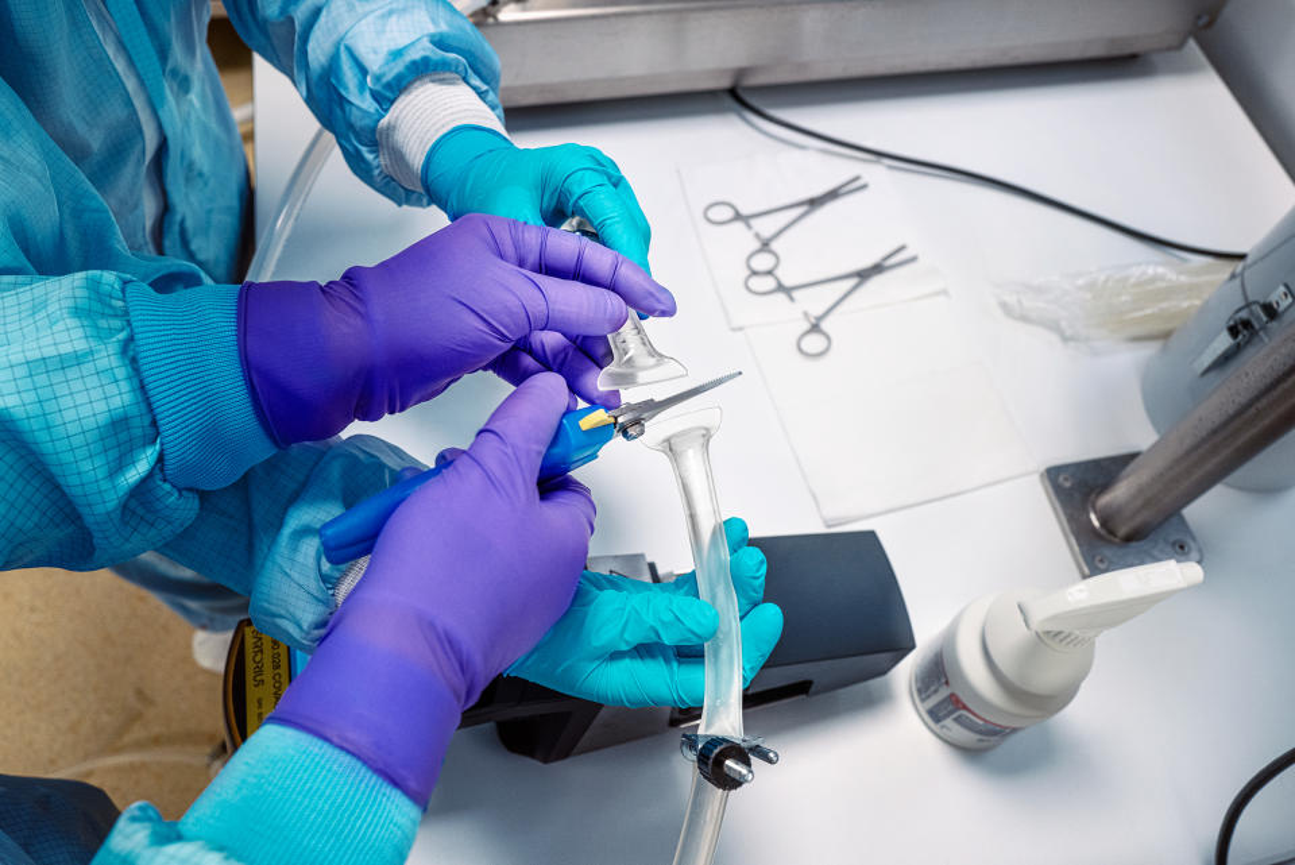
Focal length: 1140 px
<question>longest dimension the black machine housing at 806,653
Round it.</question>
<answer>I'd say 0.27 metres.</answer>
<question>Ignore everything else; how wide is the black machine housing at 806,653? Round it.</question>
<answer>It's about 0.11 metres across.</answer>
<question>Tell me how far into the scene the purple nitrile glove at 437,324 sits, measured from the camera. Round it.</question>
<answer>The camera is 0.64 metres from the purple nitrile glove at 437,324.</answer>
